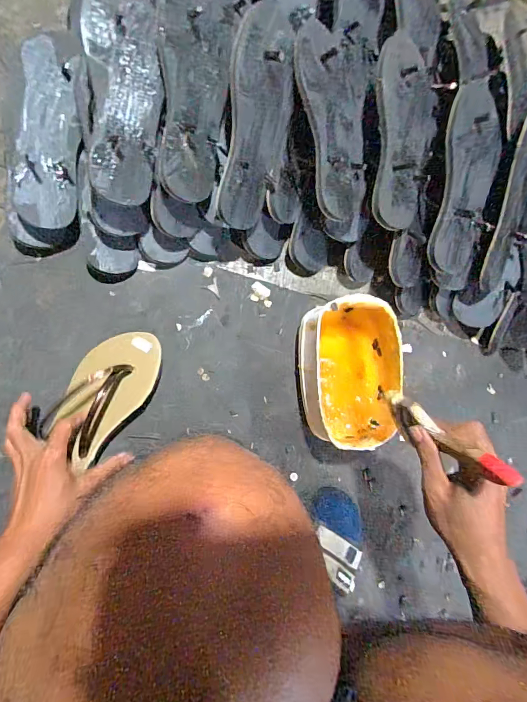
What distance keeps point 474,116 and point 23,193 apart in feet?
1.887

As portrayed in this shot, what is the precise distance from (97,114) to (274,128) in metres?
0.208

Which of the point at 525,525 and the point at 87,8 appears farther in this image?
the point at 525,525

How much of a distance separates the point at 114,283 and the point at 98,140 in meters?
0.187

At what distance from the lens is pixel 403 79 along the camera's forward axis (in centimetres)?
47.5

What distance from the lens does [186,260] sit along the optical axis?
0.562 metres

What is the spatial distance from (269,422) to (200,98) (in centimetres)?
43.1

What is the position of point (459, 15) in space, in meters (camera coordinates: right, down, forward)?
(0.270, -0.463, 0.525)

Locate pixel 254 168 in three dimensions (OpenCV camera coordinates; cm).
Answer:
(-1.2, -23.4, 48.7)

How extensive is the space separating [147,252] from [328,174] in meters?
0.265

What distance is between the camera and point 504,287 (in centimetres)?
57.4

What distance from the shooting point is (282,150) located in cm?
50.4

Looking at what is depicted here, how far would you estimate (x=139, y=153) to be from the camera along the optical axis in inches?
17.50

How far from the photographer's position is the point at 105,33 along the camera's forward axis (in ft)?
1.348

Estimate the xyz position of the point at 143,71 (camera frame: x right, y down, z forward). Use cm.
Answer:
(-13.7, -31.8, 43.3)

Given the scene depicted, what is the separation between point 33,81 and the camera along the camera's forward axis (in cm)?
45.8

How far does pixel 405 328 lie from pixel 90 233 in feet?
1.610

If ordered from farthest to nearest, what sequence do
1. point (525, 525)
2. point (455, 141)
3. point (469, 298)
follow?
1. point (525, 525)
2. point (469, 298)
3. point (455, 141)

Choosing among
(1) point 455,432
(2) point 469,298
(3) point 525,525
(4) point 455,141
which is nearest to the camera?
(1) point 455,432

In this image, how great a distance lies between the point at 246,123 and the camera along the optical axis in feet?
1.500

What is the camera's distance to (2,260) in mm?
537

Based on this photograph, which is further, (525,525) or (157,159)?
(525,525)

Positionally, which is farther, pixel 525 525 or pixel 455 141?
pixel 525 525
